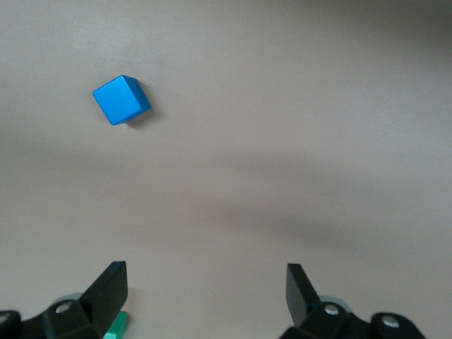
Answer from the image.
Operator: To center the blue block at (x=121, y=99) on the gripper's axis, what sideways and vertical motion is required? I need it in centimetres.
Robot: Move the gripper 13 centimetres to the left and 13 centimetres up.
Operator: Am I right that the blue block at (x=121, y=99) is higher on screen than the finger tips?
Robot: Yes.
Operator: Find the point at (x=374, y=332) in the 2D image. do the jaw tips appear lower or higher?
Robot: In the 2D image, the jaw tips appear higher than the point at (x=374, y=332).
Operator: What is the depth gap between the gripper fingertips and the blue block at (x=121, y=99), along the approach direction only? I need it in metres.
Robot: Estimated 0.21 metres.
